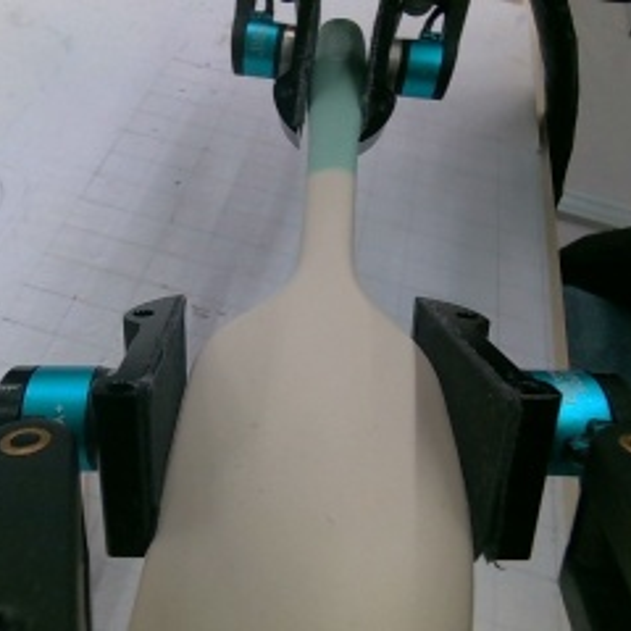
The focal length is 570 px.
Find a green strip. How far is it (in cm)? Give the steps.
Location: (335, 114)
Edges: (312, 95), (362, 98)
Size in the image = √((362 − 312)² + (98 − 95)²) = 50 px
Physical size ≈ 1.4 cm
Distance from the camera = focal length × physical size ÷ size in the image = 570 × 1.4 ÷ 50 = 16.0 cm
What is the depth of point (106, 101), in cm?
33.6
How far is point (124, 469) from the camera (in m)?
0.075
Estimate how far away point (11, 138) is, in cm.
31.0
